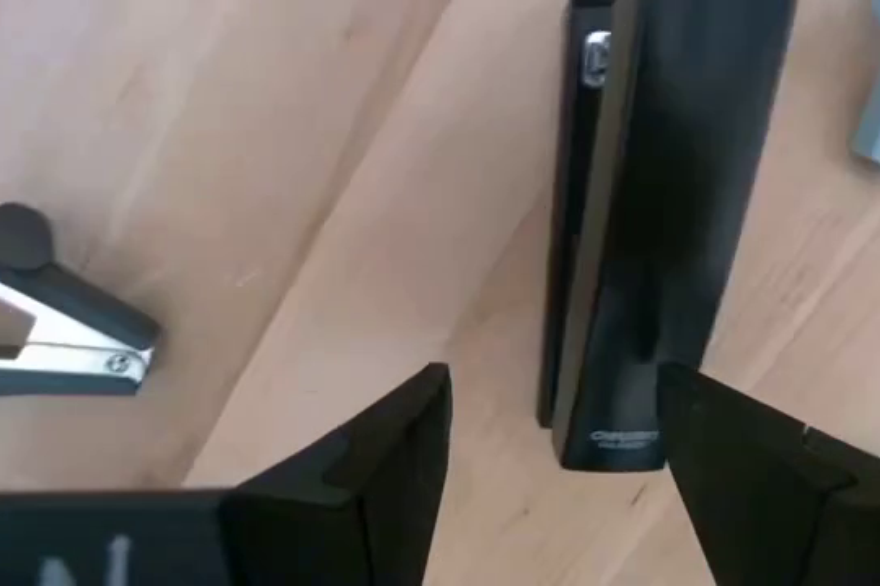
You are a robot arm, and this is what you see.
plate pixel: No plate in view
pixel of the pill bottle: Not in this picture
black stapler (x, y): (668, 212)
